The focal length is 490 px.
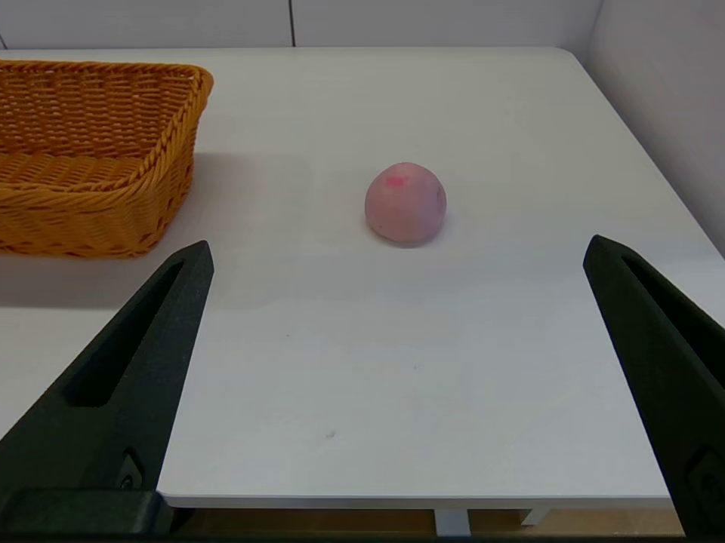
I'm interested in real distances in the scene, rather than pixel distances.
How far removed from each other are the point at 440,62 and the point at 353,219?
1.139 feet

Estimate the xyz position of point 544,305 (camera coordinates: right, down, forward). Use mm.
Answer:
(126, 23, 341)

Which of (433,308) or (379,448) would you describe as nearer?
(379,448)

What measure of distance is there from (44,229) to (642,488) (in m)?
0.401

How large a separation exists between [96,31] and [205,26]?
0.152 m

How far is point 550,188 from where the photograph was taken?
1.451 ft

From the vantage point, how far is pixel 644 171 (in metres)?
0.462

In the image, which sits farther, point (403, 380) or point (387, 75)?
point (387, 75)

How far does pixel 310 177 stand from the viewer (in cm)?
45.0

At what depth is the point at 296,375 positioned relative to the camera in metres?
0.298

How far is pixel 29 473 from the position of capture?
0.210 feet

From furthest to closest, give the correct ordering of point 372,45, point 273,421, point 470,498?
1. point 372,45
2. point 273,421
3. point 470,498

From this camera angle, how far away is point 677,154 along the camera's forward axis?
472mm

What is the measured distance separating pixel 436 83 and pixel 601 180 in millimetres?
244

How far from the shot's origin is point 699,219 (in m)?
0.437

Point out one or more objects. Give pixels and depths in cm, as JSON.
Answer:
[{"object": "pale pink peach", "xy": [405, 202], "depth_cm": 36.0}, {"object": "orange-brown wicker basket", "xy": [31, 154], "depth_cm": 46.3}]

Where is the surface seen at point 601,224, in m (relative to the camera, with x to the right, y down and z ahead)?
(0.197, -0.039, 0.406)

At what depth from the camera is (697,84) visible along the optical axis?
0.446 m
